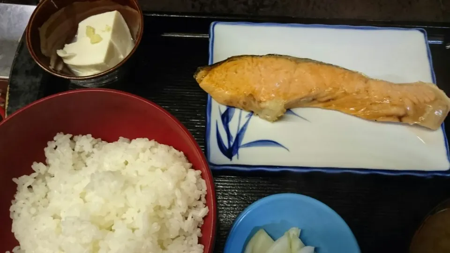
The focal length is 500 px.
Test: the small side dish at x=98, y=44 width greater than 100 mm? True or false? False.
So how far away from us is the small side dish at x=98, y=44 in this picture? About 0.404 m.
